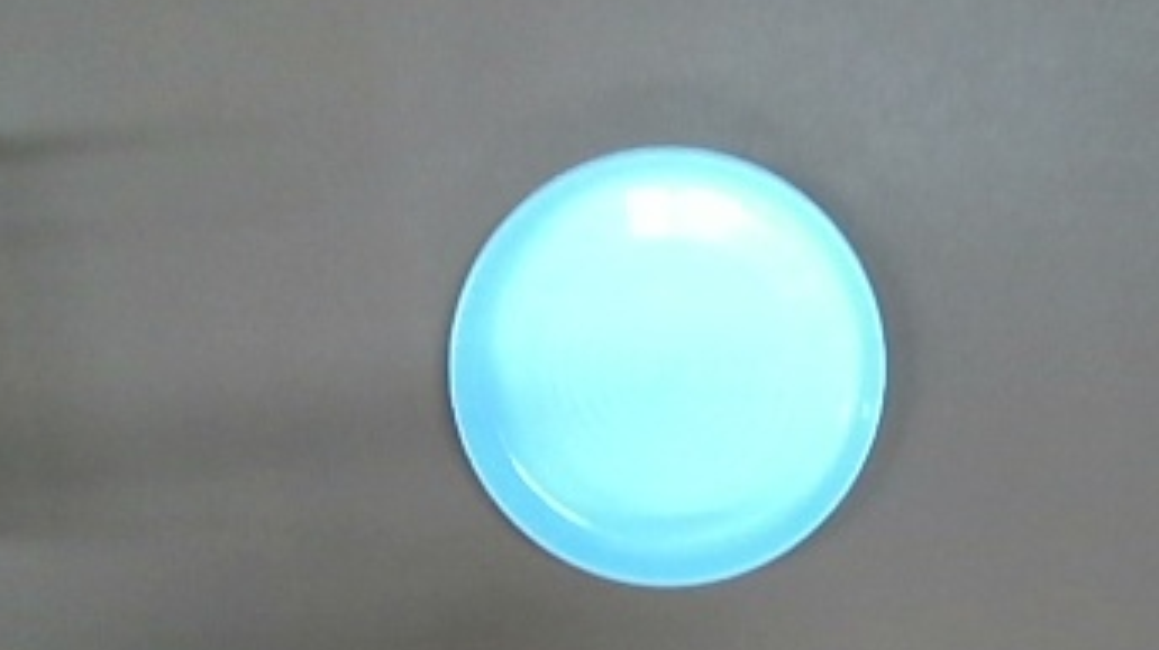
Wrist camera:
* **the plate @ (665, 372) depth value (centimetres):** 57.0
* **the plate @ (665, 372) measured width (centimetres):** 18.8
